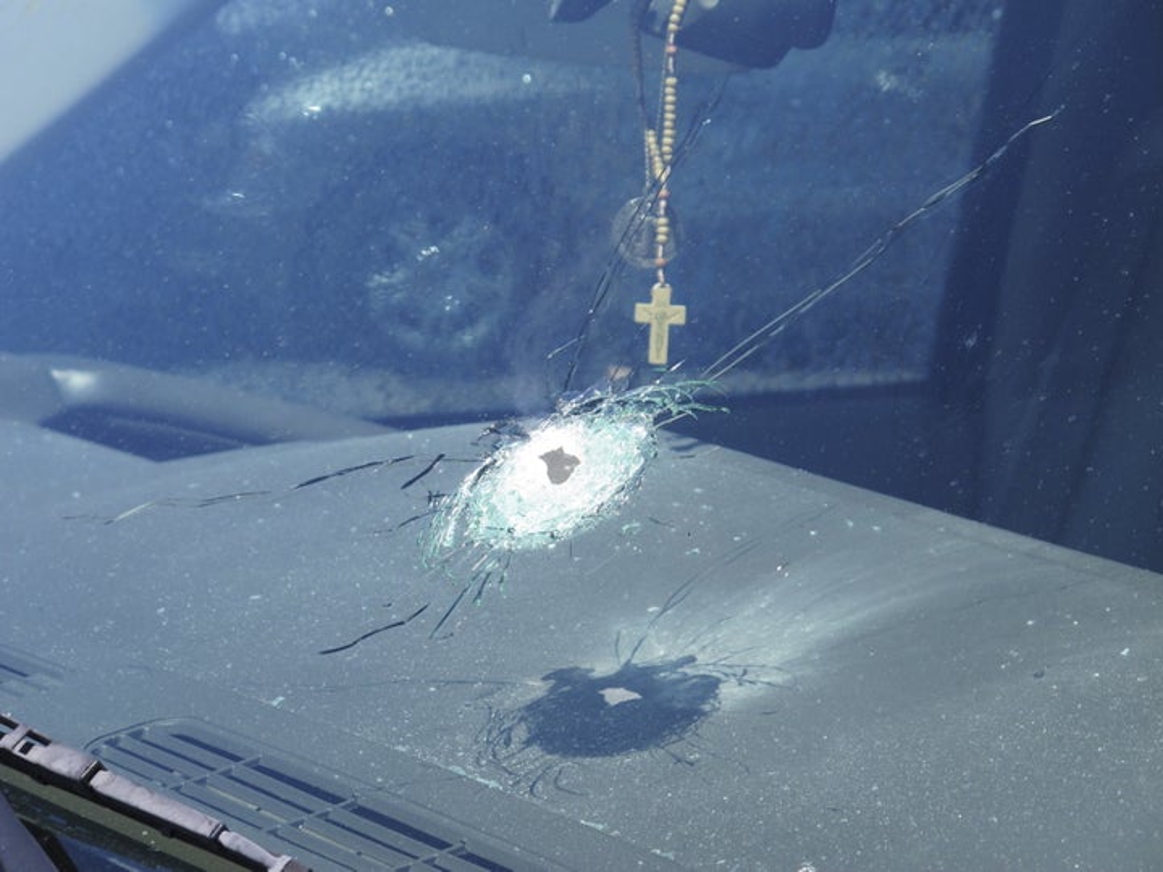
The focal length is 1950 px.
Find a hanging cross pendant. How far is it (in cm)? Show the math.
Location: (659, 322)
Endpoints: (658, 365), (661, 281)
Size in the image = √((661 - 658)² + (365 - 281)²) = 84 px
Physical size ≈ 4.2 cm
Depth = focal length × physical size / size in the image = 1950 × 4.2 / 84 = 97.5 cm
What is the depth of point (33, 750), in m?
0.81
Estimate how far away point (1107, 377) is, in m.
0.98
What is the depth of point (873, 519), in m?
0.97
